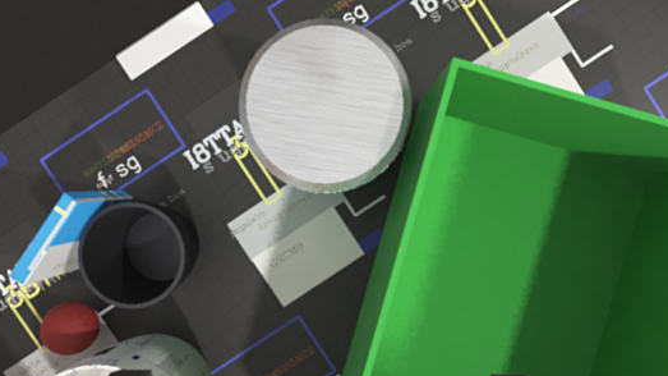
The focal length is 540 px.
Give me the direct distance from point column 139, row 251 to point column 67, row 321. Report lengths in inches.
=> 2.2
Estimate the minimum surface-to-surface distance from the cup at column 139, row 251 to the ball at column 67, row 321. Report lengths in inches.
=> 1.1
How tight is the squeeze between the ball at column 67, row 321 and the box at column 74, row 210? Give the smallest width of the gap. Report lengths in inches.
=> 0.8
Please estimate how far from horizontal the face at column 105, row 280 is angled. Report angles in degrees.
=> 86
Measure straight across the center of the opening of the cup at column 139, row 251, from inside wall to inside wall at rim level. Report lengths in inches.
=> 2.1
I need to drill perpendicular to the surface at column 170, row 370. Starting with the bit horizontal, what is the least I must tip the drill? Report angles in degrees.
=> 2
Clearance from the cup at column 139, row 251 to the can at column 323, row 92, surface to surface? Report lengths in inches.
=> 2.5
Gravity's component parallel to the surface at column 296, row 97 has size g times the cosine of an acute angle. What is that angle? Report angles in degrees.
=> 90
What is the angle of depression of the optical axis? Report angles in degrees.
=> 87
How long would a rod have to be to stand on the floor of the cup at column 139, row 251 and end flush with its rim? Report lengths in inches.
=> 1.7
